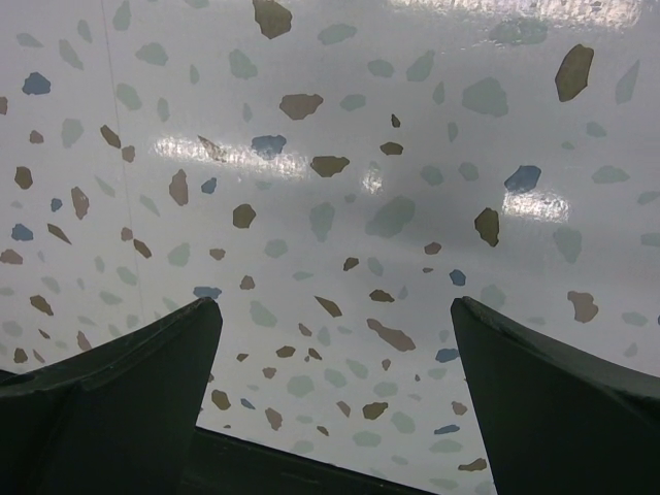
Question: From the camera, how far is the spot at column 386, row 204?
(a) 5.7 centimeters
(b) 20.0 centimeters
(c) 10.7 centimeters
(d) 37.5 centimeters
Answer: (b)

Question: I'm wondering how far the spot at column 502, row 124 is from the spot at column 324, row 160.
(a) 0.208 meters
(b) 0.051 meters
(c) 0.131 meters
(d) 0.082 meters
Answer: (d)

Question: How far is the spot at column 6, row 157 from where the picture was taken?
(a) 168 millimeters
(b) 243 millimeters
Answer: (b)

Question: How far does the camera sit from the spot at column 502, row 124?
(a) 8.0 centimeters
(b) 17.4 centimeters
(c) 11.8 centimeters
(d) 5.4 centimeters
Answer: (b)

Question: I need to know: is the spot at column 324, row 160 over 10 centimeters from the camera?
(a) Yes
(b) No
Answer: (a)

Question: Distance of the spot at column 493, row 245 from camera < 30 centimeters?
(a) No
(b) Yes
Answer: (b)

